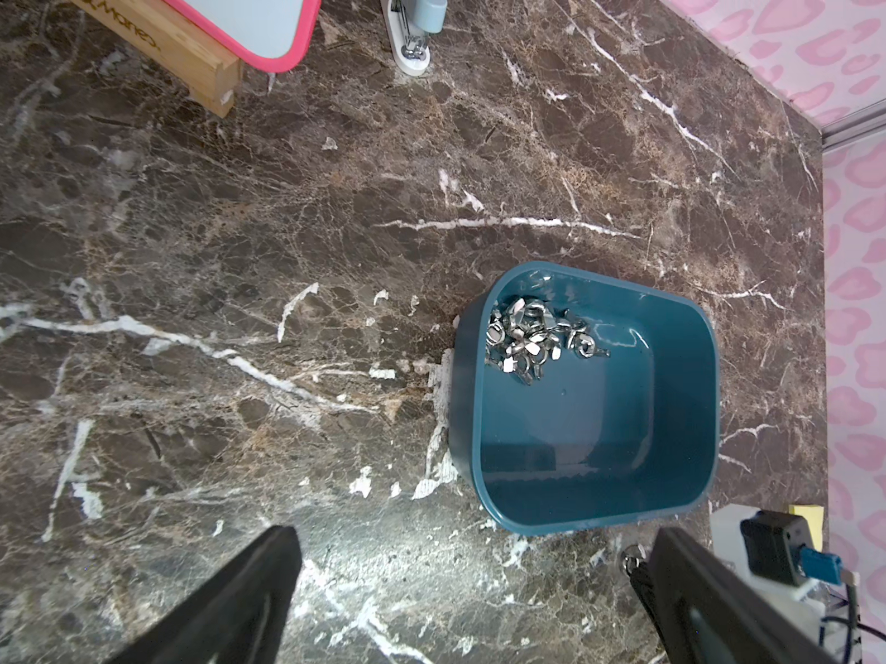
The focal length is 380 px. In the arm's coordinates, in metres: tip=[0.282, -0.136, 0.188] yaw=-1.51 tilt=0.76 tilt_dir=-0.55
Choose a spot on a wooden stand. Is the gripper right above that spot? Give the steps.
Wooden stand: pixel (194, 63)
Where the gripper would land: (346, 448)
Offset right in the picture: about -0.086 m
Offset up in the picture: about 0.178 m
Picture right, in the arm's axes = (cos(yaw), sin(yaw)) = (cos(-1.51), sin(-1.51)) = (0.061, -0.998)
Picture up, in the arm's axes = (-sin(yaw), cos(yaw)) = (0.998, 0.061)
Move = offset right * picture right + offset up * picture up = -0.086 * (0.061, -0.998) + 0.178 * (0.998, 0.061) = (0.172, 0.097) m
New position = tip + move = (0.282, -0.136) + (0.172, 0.097) = (0.454, -0.039) m
Distance to move = sqrt(0.172^2 + 0.097^2) = 0.197 m
Lined up (within 0.02 m)? 0.197 >= 0.02, so no
